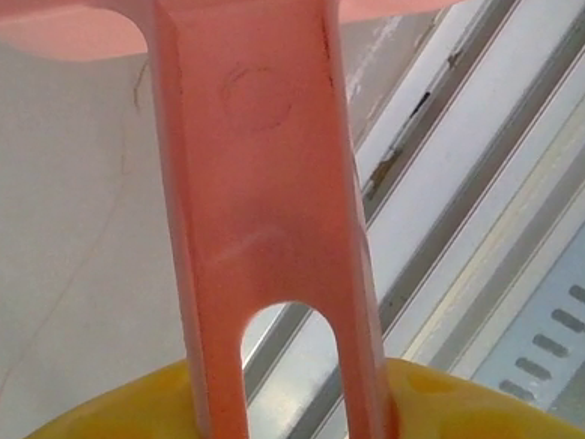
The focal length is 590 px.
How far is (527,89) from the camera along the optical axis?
7.49 inches

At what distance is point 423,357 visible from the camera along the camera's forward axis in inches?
8.57

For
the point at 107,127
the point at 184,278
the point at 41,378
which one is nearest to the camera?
the point at 184,278

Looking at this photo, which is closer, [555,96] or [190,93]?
[190,93]

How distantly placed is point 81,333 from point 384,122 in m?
0.116

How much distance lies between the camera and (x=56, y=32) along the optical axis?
88 millimetres

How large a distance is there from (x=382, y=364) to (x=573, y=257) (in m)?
0.165

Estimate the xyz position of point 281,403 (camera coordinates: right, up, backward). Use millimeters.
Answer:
(-4, -65, -214)

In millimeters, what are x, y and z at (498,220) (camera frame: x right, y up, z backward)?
(71, 0, -205)

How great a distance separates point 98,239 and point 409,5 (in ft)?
0.402

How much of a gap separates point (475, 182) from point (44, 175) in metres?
0.137

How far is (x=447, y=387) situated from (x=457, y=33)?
0.430 ft

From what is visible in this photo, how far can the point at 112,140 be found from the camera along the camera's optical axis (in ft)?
0.557

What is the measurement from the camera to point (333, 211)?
81 millimetres

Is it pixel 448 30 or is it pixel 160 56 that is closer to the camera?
pixel 160 56

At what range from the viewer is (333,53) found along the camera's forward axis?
0.263 ft

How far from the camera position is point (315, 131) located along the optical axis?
0.269 ft

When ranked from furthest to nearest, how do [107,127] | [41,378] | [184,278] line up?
[41,378] → [107,127] → [184,278]

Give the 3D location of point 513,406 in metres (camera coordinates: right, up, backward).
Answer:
(0.027, -0.022, -0.073)

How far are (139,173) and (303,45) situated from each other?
0.103m

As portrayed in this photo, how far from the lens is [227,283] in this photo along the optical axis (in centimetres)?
8.0

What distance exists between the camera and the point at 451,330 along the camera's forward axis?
21.7 cm

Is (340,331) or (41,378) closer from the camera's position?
(340,331)
